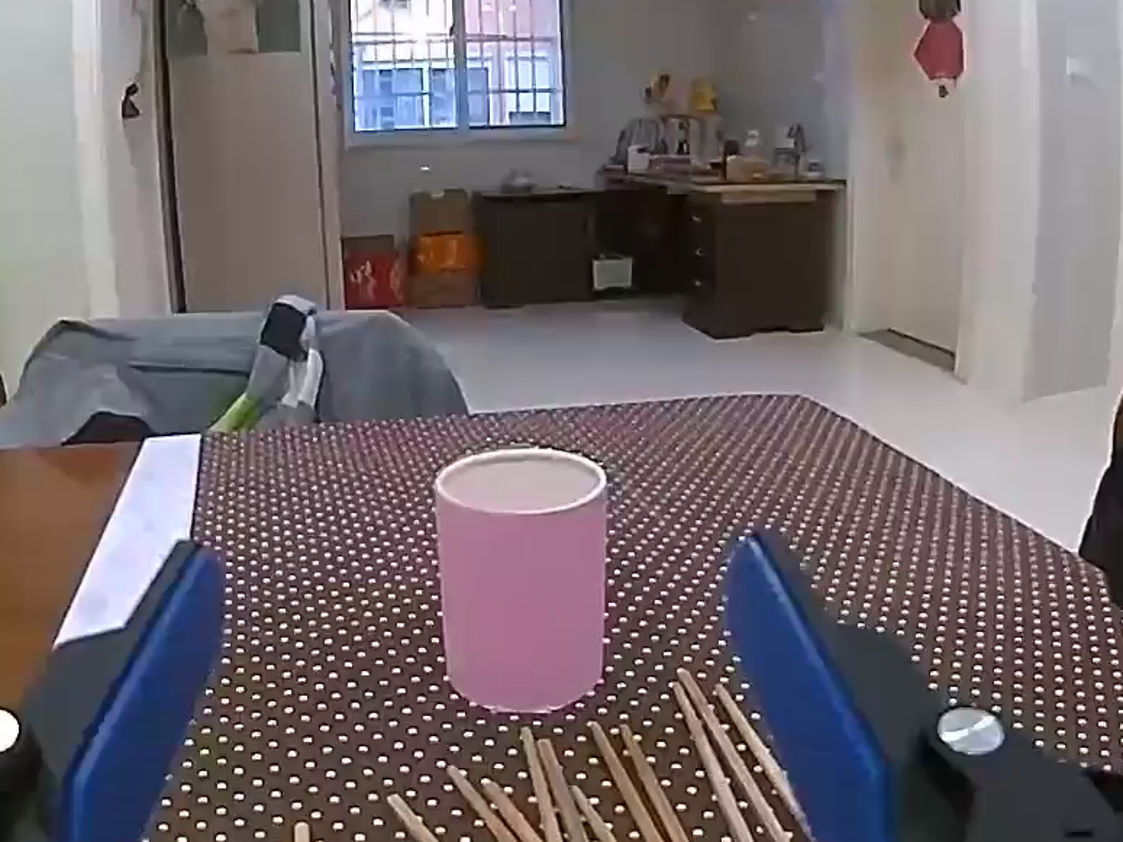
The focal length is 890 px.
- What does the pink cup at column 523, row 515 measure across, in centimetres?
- About 7.4 centimetres.
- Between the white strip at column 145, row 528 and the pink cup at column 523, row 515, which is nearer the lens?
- The pink cup sits closer.
